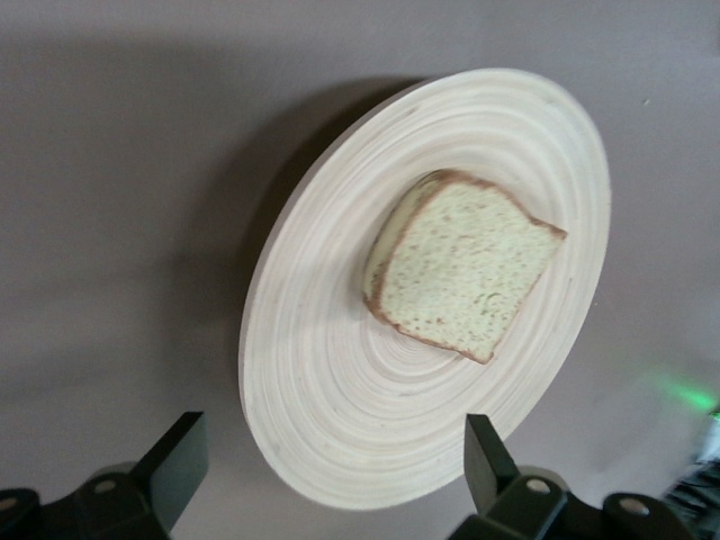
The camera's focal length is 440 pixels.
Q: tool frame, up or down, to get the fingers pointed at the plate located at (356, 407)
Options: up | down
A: down
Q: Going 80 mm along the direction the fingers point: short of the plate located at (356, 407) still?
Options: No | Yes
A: Yes
